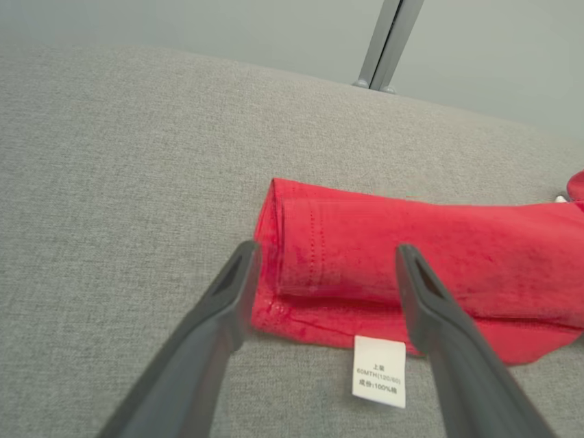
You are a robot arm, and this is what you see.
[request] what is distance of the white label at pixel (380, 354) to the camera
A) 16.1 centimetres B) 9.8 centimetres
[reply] A)
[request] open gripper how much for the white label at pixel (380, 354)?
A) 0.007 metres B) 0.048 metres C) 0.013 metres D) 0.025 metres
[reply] D)
